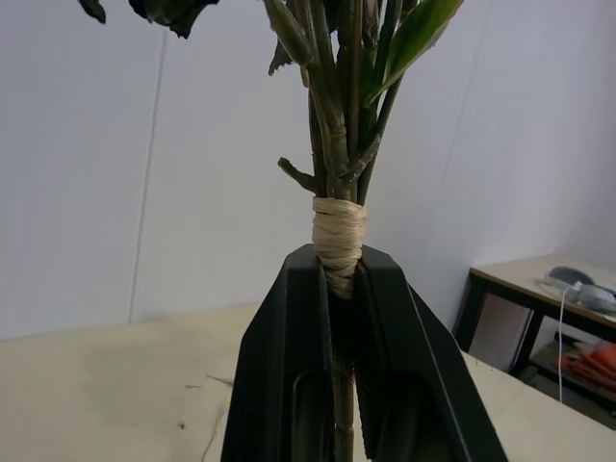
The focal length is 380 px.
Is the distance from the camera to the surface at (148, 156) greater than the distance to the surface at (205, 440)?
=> Yes.
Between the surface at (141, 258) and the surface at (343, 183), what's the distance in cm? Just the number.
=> 46.8
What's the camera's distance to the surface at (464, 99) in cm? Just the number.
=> 81.4
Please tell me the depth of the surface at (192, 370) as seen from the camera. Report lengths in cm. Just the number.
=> 43.1
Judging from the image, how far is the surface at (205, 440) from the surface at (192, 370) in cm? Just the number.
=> 10.5
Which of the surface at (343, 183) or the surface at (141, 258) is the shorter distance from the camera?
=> surface at (343, 183)
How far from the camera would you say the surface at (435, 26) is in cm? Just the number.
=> 7.3
